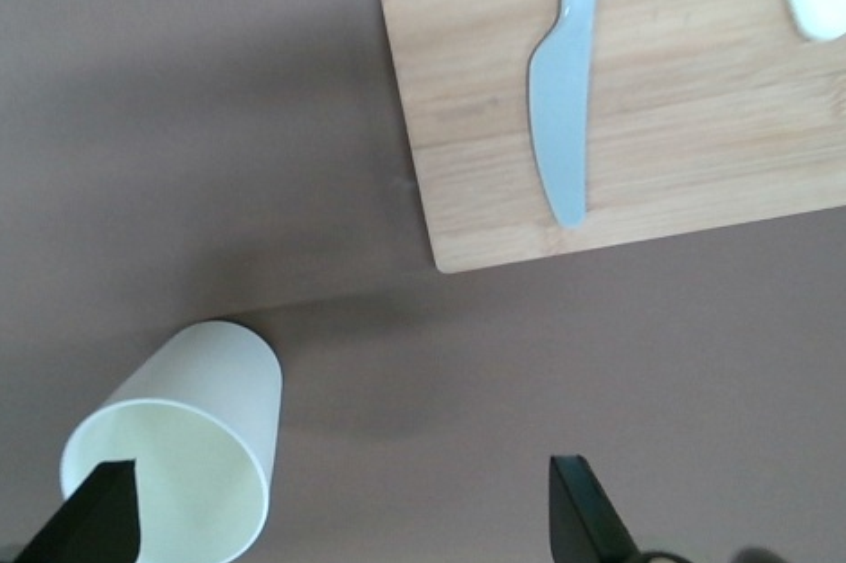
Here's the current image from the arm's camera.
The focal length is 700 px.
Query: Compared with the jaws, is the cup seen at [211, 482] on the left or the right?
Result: left
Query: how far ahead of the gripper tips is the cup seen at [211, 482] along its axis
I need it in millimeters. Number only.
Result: 127
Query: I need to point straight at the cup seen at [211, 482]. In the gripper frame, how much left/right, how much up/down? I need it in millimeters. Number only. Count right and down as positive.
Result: -64, 70
